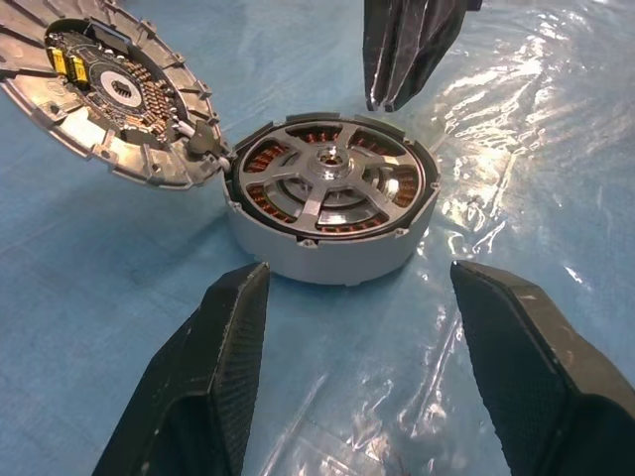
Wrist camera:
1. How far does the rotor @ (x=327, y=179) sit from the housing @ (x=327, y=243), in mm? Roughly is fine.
35 mm.
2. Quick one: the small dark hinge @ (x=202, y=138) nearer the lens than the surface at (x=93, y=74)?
No.
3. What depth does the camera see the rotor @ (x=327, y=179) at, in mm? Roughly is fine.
161 mm.
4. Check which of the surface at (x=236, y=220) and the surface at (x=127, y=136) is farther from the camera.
The surface at (x=236, y=220).
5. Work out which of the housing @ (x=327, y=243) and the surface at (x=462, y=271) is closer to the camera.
The surface at (x=462, y=271).
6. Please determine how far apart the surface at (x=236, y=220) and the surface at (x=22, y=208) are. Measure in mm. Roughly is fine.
124 mm.
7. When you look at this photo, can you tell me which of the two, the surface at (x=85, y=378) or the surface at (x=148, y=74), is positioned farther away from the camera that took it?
The surface at (x=148, y=74).
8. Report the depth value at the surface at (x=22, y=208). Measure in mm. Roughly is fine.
193 mm.
